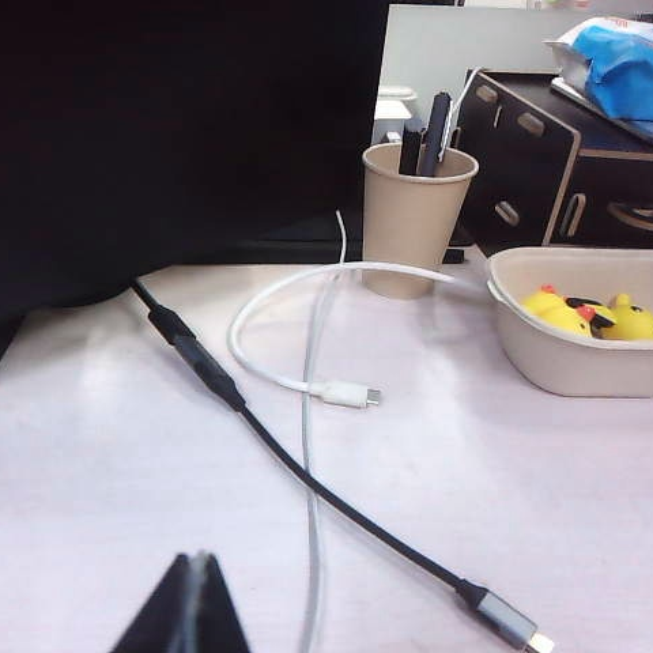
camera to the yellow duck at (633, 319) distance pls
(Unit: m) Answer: 0.373
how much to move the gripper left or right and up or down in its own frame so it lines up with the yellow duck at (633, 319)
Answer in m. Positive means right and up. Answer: 0.231, -0.097
